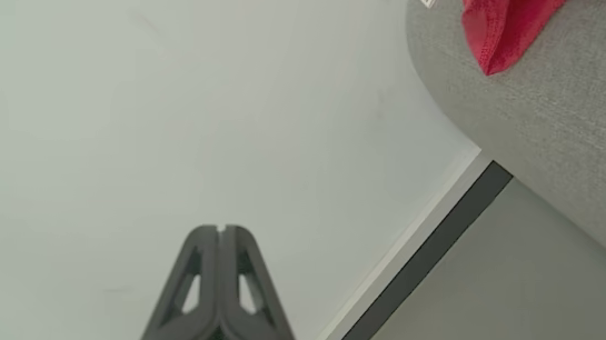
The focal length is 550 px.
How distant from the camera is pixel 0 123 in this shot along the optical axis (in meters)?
0.553

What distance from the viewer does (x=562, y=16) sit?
0.931 ft

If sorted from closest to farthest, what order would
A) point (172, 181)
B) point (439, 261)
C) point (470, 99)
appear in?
point (470, 99), point (172, 181), point (439, 261)

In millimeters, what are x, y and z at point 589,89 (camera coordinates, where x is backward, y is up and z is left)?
(-263, 36, -127)

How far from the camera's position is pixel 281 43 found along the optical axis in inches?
23.37

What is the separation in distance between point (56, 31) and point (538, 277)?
23.44 inches

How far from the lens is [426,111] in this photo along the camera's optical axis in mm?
670

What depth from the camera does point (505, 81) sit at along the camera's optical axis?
0.322 meters

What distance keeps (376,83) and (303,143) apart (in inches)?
4.22

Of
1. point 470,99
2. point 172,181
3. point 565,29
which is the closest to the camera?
point 565,29

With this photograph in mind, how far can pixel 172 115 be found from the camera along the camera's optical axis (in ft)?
1.956

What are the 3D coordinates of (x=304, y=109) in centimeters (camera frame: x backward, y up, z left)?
(-63.1, 6.9, 0.4)

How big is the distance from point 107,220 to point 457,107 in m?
0.427

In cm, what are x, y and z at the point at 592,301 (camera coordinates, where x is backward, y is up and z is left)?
(-58.2, -13.6, -29.2)

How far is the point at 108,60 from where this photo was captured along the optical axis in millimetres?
555

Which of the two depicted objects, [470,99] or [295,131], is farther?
[295,131]

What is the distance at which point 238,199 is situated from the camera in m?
0.660

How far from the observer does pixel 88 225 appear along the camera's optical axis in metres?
0.626

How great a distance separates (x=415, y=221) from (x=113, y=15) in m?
0.453

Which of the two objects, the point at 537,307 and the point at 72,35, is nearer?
the point at 72,35

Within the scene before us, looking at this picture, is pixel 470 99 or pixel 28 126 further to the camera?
pixel 28 126

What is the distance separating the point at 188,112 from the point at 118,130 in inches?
3.22

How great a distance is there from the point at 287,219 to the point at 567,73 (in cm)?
45.0
